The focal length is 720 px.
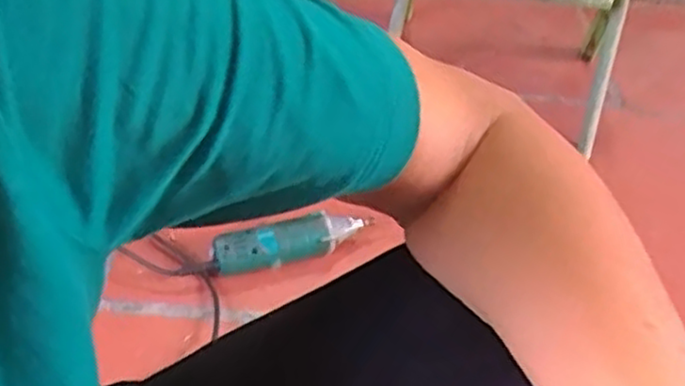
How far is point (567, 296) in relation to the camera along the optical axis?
9.71 inches

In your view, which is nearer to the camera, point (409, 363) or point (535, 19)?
point (409, 363)

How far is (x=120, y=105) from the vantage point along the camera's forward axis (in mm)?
218

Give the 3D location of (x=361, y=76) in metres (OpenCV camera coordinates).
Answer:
(0.007, -0.042, 0.260)

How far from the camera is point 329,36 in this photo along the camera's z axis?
10.11 inches

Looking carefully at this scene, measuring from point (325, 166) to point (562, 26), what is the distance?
1.174 meters

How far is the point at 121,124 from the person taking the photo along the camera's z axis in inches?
8.76

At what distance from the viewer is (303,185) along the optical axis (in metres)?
0.267

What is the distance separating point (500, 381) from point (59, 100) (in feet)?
0.633

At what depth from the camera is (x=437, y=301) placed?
30.1cm

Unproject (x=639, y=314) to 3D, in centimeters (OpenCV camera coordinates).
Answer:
(9.7, 4.0, 23.5)

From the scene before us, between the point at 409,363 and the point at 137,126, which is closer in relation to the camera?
the point at 137,126

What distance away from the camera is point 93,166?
0.229 meters

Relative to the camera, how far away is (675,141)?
123.9 centimetres

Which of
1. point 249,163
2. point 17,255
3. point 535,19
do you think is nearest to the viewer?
point 17,255

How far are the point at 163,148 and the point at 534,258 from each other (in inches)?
5.35

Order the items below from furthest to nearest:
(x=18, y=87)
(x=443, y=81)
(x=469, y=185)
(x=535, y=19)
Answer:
(x=535, y=19)
(x=443, y=81)
(x=469, y=185)
(x=18, y=87)

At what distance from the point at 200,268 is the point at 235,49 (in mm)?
685

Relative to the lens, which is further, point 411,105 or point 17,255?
point 411,105

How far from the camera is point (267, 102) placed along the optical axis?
24.1cm

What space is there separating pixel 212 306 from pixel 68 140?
2.165 feet

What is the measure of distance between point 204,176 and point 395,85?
0.077 meters

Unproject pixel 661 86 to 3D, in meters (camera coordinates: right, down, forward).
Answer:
(0.545, -0.182, 1.235)
